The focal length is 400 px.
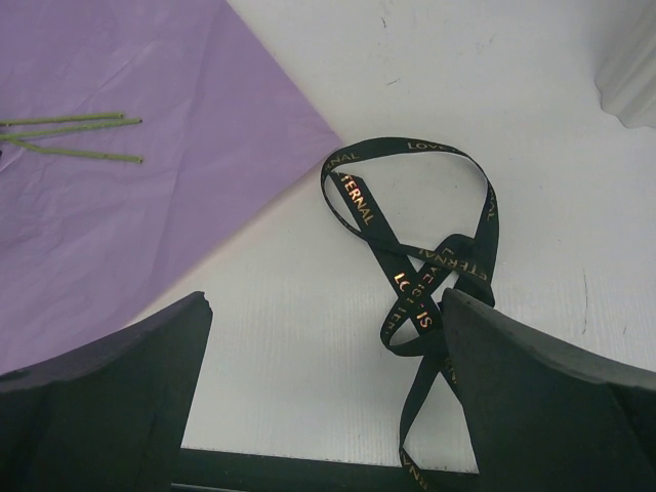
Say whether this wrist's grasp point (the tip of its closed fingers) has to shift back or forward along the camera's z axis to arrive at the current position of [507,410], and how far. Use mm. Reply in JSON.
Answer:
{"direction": "back", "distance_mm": 53}

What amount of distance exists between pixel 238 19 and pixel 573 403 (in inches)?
18.69

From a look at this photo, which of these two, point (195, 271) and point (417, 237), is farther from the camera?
point (195, 271)

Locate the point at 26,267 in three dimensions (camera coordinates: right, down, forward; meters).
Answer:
(-0.339, 0.018, 0.443)

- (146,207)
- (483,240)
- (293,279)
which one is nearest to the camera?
(483,240)

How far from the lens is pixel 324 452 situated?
0.34m

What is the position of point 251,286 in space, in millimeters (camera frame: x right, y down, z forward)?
(-74, 33, 381)

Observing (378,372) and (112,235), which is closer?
(378,372)

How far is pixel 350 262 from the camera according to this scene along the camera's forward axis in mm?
364

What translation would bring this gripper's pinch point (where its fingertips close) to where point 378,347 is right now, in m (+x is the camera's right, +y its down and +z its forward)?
(0.044, 0.066, 0.196)

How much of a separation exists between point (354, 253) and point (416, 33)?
227 mm

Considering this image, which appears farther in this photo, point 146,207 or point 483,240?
point 146,207

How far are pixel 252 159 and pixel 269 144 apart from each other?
2.2 centimetres

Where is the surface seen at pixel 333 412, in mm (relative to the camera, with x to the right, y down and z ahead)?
(4, 139, 344)

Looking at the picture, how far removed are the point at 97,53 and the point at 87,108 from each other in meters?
0.07

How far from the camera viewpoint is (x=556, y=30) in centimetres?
35.9

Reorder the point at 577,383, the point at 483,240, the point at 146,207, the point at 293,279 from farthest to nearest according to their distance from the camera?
the point at 146,207
the point at 293,279
the point at 483,240
the point at 577,383

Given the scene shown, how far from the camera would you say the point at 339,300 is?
0.36 m

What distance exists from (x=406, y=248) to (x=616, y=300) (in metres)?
0.17

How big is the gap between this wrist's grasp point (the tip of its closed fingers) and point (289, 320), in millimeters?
225

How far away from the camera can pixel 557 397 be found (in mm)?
75

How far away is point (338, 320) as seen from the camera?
357mm

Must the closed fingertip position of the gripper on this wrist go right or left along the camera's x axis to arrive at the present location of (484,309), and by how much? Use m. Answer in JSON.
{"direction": "right", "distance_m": 0.049}

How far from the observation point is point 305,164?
36.6cm

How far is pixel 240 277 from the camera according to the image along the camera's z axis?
0.39 metres

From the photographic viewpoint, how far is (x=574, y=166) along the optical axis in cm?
33.5

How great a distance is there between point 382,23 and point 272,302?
0.30 meters
